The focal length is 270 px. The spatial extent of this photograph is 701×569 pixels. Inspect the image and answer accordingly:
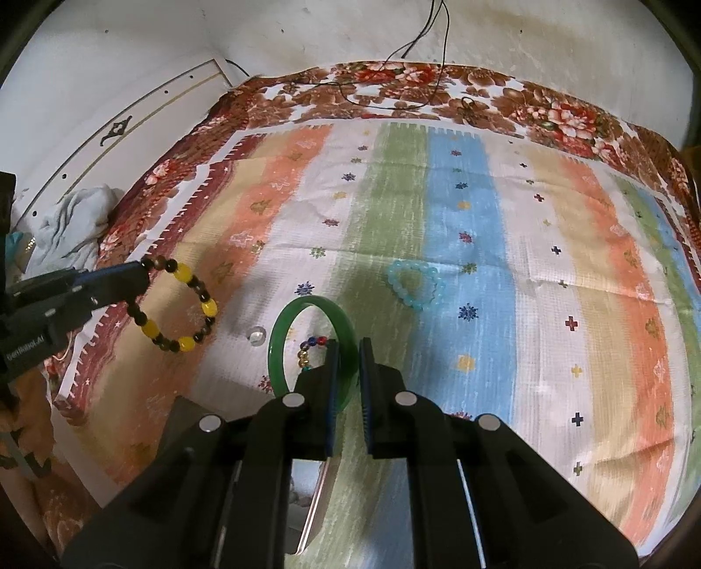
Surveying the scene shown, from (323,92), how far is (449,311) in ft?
2.61

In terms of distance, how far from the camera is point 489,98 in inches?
23.54

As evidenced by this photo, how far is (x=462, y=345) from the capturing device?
0.849 ft

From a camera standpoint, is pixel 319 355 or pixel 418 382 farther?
pixel 319 355

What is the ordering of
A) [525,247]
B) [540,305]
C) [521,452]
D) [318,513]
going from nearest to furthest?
[521,452] < [318,513] < [540,305] < [525,247]

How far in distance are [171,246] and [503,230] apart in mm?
553

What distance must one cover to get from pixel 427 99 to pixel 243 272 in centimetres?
69.5

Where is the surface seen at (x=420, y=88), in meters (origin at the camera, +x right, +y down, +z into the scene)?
(0.218, -0.609, 0.659)

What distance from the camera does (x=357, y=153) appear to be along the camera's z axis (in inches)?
19.30

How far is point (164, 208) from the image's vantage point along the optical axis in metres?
0.49

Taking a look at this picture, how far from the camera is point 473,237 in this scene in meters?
0.34

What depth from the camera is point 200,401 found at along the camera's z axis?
9.74 inches

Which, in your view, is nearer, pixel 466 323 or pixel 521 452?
pixel 521 452

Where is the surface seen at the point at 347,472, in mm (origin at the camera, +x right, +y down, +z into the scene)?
(-3, 174, 202)

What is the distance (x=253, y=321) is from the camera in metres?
0.30

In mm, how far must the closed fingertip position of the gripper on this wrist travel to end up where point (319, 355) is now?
155

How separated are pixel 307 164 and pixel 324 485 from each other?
512 millimetres

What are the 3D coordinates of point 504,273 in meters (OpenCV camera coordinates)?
(0.192, -0.012, 0.299)

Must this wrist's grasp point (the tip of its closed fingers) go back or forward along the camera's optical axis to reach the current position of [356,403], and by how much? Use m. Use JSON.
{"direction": "forward", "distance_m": 0.113}

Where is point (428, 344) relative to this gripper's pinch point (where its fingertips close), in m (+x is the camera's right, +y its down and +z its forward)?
(0.080, 0.027, 0.137)

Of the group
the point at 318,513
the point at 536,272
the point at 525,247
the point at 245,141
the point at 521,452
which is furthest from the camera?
the point at 245,141

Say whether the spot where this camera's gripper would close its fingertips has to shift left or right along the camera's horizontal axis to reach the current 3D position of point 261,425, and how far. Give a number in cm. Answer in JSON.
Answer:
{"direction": "left", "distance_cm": 2.7}

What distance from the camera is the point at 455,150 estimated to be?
0.47m

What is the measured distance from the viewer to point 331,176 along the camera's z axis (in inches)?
17.88

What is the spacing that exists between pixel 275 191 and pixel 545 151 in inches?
24.65

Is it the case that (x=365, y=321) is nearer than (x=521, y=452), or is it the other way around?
(x=521, y=452)

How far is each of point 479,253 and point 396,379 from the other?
0.28 m
